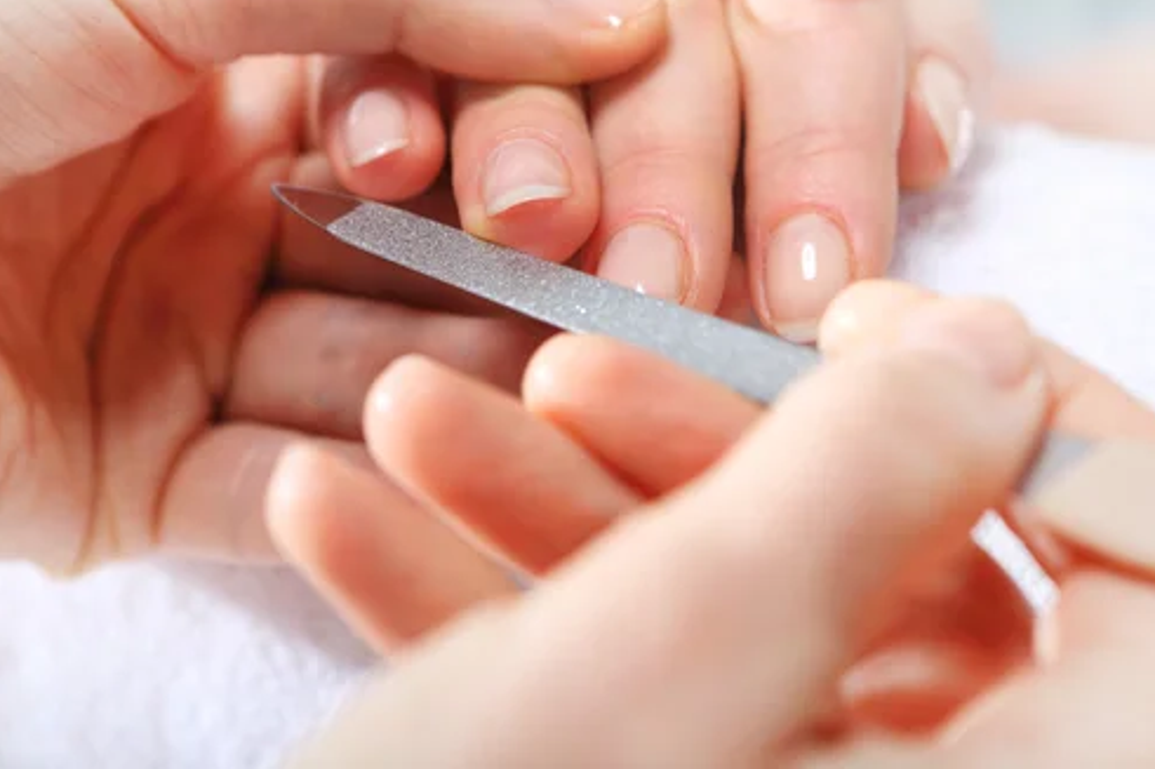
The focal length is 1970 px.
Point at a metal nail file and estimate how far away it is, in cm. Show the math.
Location: (584, 304)
Endpoints: (274, 191), (1064, 466)
Size in the image = √((1064 − 274)² + (466 − 191)²) = 836 px
Actual size ≈ 9.5 cm
Distance = focal length × actual size / size in the image = 1970 × 9.5 / 836 = 22.4 cm
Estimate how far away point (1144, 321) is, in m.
0.28
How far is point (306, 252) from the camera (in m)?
0.30
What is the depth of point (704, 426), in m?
0.20
